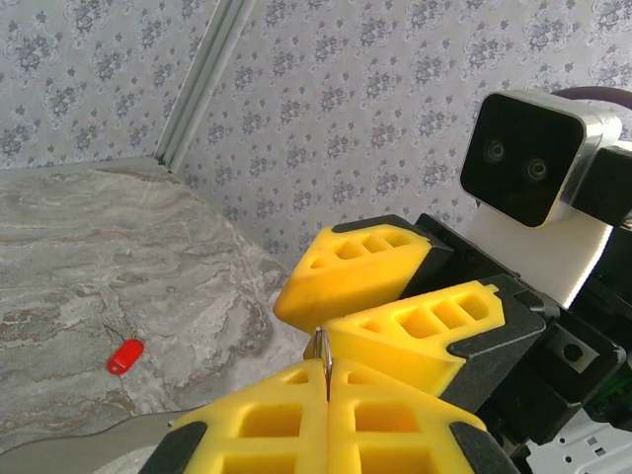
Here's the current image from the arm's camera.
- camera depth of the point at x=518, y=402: 5 in
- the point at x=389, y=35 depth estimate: 26 in
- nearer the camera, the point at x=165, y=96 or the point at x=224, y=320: The point at x=224, y=320
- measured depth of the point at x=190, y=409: 16 in
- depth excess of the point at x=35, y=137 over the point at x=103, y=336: 6 in
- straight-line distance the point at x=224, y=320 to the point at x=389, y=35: 21 in
